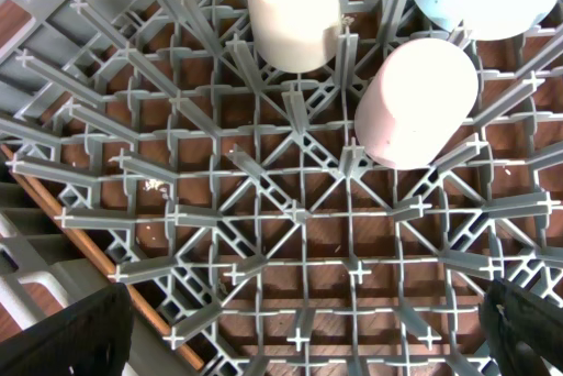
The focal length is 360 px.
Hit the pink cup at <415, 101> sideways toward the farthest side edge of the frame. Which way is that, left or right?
left
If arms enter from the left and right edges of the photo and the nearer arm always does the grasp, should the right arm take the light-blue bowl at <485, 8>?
yes
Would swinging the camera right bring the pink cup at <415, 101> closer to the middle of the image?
yes
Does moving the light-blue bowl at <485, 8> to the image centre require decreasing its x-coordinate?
yes
